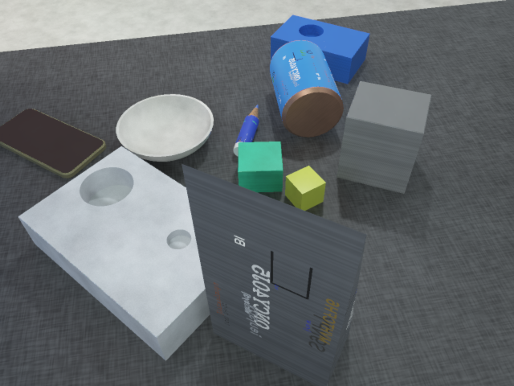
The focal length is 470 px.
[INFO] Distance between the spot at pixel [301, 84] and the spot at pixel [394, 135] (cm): 13
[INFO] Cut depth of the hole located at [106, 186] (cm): 3
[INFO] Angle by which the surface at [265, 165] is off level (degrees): 0
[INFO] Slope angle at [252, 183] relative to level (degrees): 90
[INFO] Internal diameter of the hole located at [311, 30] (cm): 4
